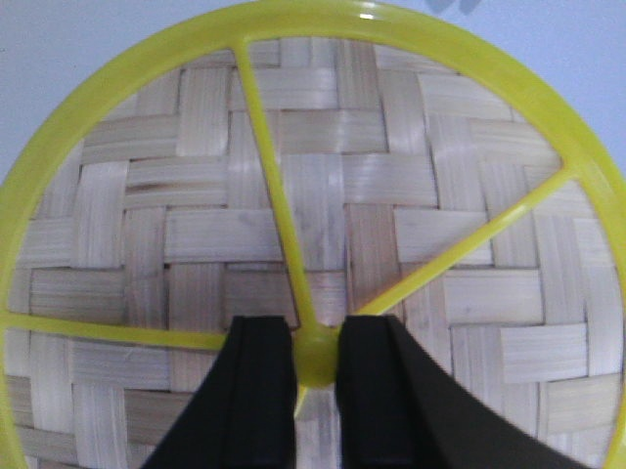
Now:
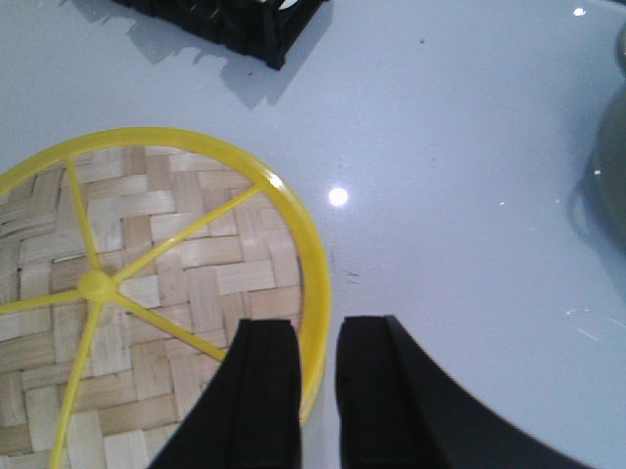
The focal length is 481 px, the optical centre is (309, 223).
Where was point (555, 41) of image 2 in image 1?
out of view
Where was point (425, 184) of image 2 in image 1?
out of view
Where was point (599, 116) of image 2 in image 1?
out of view
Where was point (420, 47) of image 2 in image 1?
out of view
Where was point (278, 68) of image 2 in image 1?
out of view
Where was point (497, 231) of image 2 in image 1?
out of view
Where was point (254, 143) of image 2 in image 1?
hidden
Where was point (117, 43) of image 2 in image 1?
out of view
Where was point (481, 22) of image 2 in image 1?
out of view
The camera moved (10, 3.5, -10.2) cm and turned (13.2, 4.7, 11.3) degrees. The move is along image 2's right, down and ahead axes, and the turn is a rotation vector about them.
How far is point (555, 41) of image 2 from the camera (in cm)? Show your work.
Same point in image 1: out of view, so can't triangulate
Depth ≈ 48.4 cm
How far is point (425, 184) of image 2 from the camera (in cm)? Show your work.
Same point in image 1: out of view, so can't triangulate
Depth ≈ 42.7 cm
